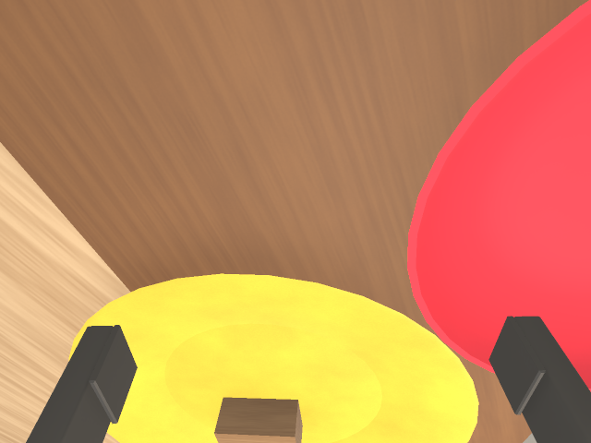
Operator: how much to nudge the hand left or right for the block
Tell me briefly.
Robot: 1.1 inches to the left, roughly.
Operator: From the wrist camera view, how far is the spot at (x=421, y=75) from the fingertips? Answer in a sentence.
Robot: The fingertips are 3.9 inches from the spot at (x=421, y=75).
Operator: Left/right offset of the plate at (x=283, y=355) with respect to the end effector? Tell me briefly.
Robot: About 0.4 inches to the left.
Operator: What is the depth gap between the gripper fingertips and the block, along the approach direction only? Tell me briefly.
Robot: About 2.5 inches, forward only.
